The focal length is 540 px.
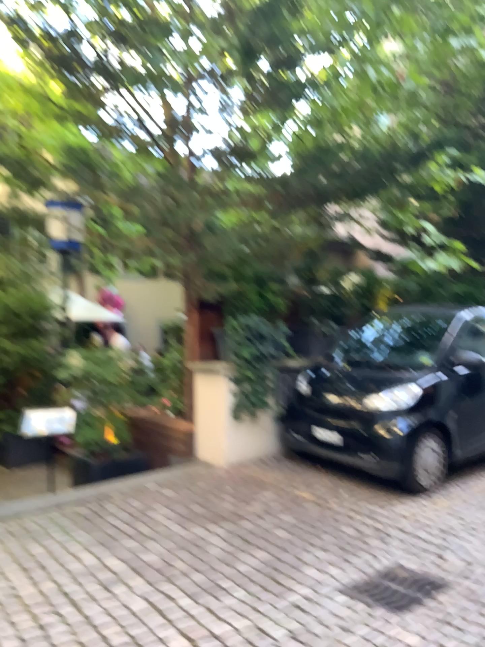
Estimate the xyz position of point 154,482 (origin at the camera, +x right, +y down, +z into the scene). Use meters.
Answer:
(-0.68, 1.30, 4.25)

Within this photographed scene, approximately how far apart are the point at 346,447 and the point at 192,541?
160 centimetres

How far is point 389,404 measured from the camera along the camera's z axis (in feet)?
14.3

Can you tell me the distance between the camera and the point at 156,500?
4.02 m

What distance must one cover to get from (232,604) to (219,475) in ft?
5.77

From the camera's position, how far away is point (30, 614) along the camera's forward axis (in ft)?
8.29

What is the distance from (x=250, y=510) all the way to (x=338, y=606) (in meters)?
1.31

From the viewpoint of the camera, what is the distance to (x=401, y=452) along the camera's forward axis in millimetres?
4215

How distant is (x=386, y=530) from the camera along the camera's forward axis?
3.63m

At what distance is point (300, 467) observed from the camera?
15.6ft

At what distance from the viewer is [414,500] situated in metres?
4.10

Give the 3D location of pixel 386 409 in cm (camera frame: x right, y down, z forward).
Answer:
(116, 75, 436)

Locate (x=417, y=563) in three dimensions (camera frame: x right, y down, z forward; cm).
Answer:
(103, 146, 321)

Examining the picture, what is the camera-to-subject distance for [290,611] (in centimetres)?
264

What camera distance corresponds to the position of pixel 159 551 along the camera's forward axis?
331cm
